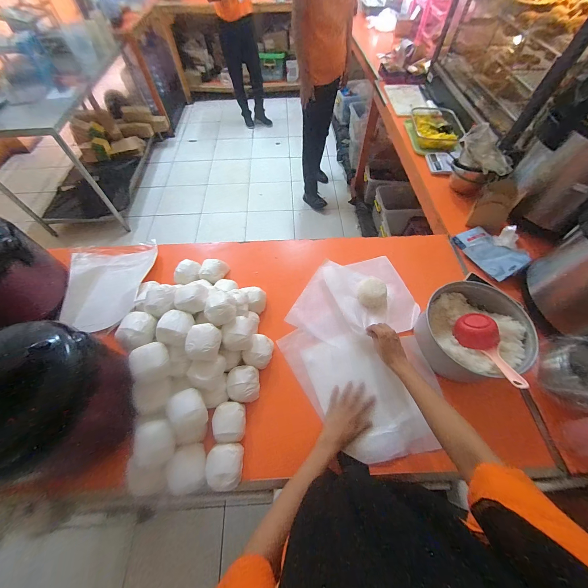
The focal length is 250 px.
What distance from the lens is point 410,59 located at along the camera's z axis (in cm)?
176.9

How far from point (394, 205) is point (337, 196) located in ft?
2.332

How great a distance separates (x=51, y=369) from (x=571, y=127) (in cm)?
139.9

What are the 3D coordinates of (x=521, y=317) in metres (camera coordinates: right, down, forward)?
(0.536, 0.055, 0.597)

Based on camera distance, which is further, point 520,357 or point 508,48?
point 508,48

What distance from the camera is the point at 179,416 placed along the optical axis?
523 millimetres

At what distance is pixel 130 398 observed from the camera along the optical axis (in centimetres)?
55.2

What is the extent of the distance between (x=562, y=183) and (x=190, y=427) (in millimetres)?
1296

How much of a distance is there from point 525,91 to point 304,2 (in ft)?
4.139

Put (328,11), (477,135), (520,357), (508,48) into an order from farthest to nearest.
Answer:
(328,11)
(508,48)
(477,135)
(520,357)

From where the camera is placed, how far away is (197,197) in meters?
2.486

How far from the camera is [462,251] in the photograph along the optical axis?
91.4 centimetres

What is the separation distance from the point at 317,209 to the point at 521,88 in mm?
1511

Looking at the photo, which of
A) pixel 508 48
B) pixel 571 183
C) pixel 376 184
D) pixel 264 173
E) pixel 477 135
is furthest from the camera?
pixel 264 173

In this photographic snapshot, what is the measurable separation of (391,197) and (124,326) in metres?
2.085

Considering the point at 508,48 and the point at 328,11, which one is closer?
the point at 508,48

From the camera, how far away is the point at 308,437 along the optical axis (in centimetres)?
61.9

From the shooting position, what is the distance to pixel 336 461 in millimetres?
571

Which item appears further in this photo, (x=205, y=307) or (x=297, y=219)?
(x=297, y=219)

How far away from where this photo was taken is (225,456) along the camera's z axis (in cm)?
50.9

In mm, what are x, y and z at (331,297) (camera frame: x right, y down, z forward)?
(130, 14, 883)

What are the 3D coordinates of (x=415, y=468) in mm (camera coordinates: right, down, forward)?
(249, 358, 518)

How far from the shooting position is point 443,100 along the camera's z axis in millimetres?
1306
